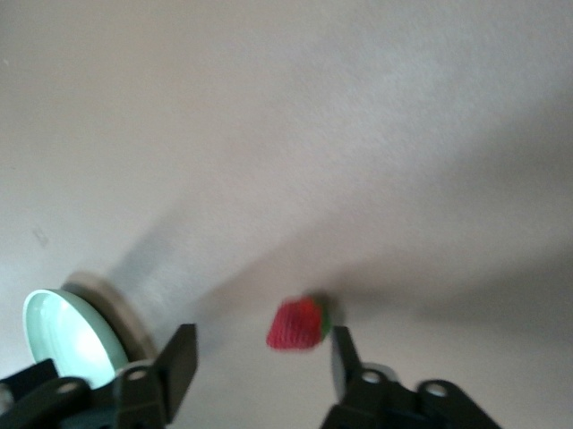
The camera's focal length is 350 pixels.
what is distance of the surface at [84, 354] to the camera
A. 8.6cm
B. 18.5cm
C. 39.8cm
C. 39.8cm
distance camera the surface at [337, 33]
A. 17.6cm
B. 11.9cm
A. 17.6cm
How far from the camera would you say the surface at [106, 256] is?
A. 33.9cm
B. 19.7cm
A. 33.9cm
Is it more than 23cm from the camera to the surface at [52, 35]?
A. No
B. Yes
B. Yes
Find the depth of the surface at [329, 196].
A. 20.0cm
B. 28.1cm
A. 20.0cm
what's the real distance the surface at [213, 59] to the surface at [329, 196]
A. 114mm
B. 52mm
A. 114mm
